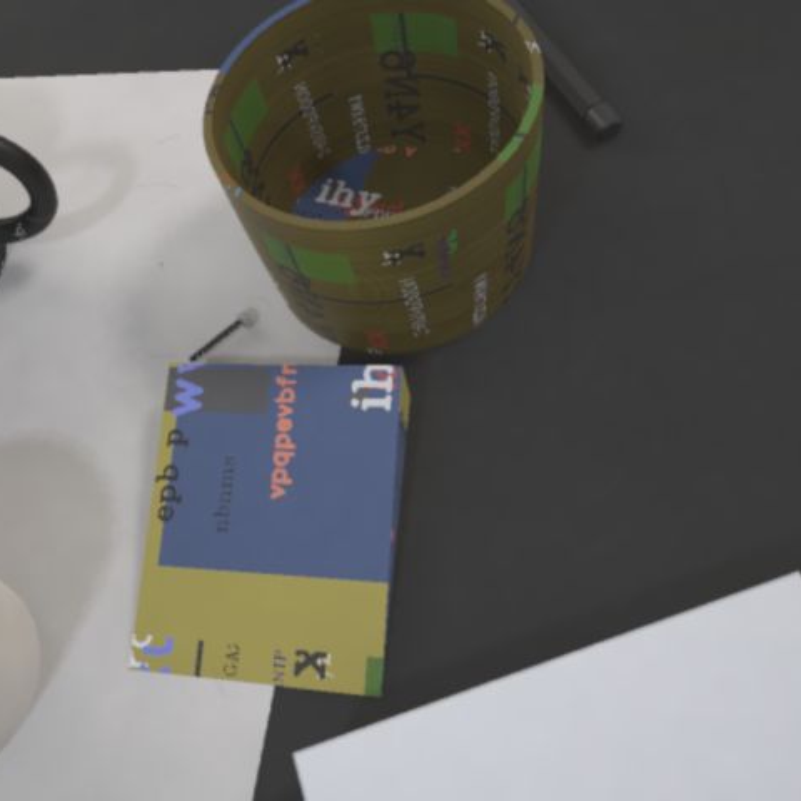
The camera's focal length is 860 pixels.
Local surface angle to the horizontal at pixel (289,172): 87 degrees
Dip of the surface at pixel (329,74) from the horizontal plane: 88 degrees
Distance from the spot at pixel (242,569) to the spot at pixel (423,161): 17 centimeters
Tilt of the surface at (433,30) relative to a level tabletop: 88 degrees
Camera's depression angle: 62 degrees
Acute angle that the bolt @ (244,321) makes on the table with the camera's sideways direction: 40 degrees
